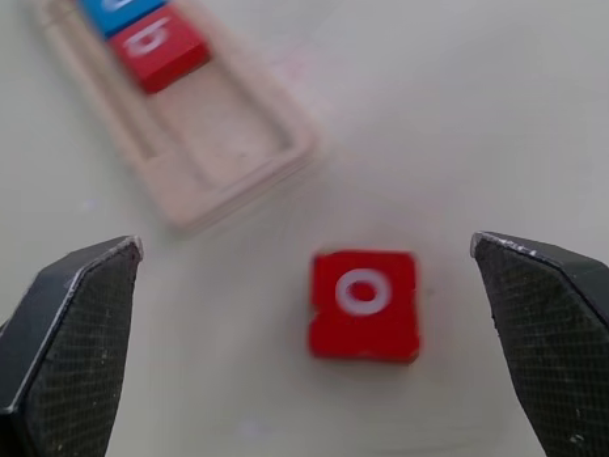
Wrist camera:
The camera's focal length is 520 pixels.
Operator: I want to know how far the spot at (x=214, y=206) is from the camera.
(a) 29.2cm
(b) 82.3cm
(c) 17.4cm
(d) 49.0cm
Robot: c
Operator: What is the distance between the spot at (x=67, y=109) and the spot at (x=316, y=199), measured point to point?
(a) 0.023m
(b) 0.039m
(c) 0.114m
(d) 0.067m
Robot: c
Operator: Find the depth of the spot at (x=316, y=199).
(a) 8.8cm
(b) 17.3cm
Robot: b
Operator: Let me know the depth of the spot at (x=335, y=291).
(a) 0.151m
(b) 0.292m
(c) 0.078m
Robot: a
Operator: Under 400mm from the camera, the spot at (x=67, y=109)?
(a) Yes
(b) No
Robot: a
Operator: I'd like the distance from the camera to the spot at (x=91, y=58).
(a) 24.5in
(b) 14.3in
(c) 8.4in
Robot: c
